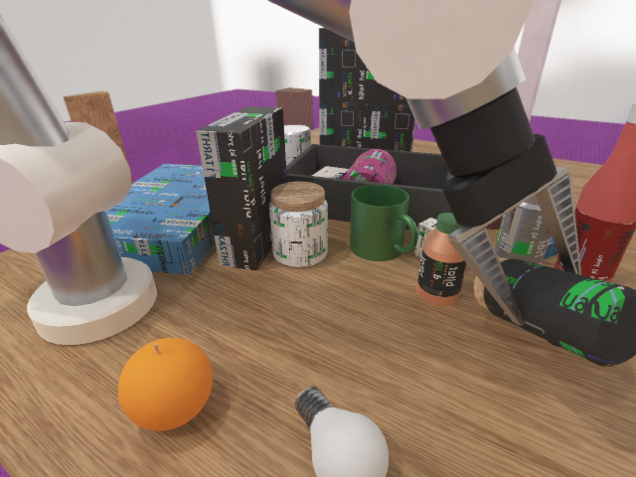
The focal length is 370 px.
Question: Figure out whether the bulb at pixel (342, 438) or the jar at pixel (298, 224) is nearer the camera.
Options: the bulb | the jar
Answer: the bulb

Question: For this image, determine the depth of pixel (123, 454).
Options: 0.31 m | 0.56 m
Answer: 0.31 m

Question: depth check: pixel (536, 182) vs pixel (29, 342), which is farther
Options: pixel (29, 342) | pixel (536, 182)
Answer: pixel (29, 342)

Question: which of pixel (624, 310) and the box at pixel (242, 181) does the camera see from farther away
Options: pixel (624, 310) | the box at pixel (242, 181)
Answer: the box at pixel (242, 181)

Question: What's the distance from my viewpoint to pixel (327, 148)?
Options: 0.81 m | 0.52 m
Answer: 0.81 m

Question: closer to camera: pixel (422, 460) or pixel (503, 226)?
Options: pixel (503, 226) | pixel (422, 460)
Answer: pixel (422, 460)

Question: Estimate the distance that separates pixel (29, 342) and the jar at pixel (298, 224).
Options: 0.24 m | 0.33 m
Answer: 0.33 m

